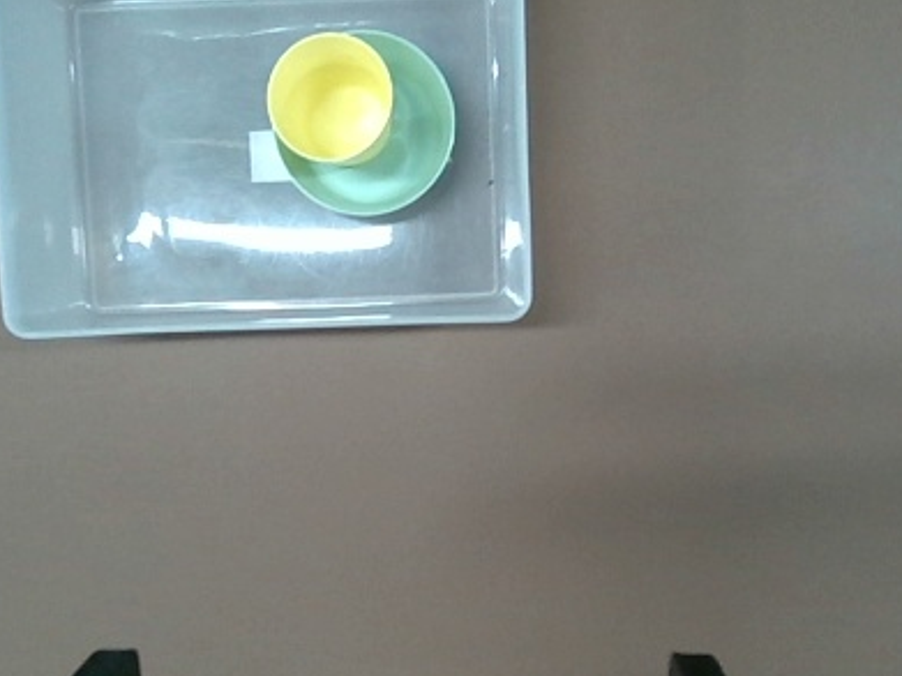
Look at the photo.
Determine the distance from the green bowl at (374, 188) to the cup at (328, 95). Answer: 6.5 cm
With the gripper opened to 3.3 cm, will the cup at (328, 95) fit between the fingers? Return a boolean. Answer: False
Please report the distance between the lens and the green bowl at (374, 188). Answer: 58.5 cm
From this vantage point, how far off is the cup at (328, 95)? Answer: 55.2 cm
